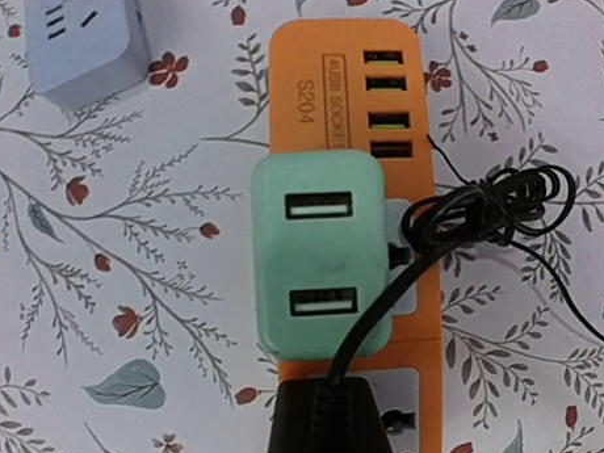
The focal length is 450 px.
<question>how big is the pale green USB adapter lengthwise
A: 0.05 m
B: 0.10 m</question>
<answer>A</answer>
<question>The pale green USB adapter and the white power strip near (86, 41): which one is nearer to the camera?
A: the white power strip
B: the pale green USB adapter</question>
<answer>B</answer>
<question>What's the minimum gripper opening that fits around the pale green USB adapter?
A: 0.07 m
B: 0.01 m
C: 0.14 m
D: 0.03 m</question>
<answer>D</answer>
